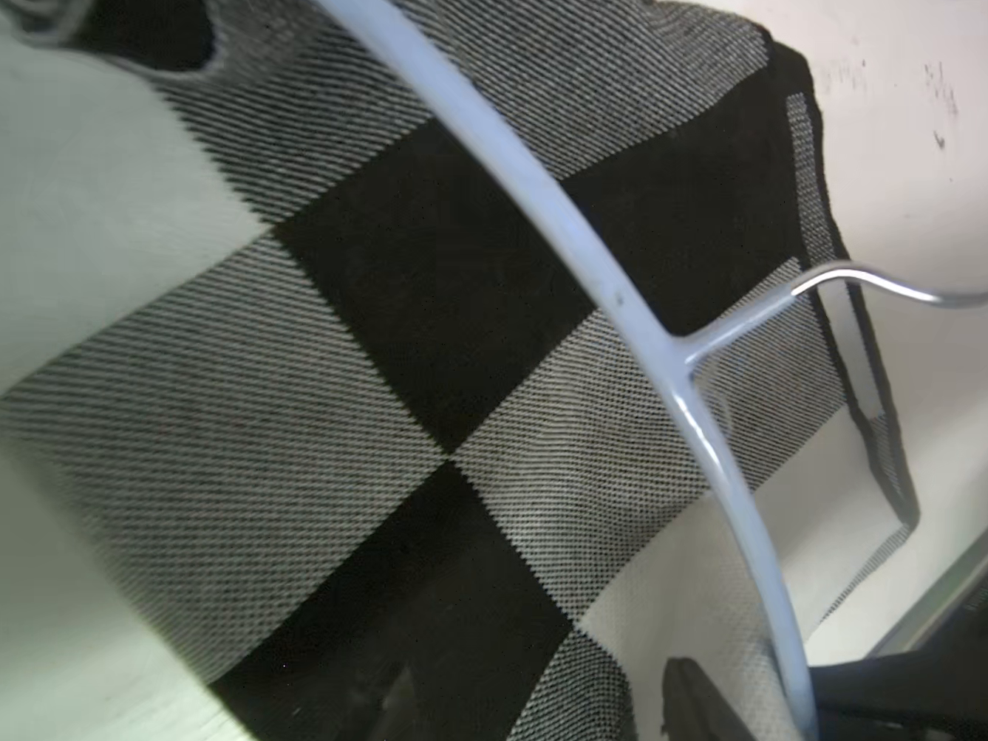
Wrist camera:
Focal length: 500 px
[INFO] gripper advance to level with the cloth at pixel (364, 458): 6.1cm
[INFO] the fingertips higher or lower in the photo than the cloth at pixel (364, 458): lower
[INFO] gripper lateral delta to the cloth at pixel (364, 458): 5.3cm left
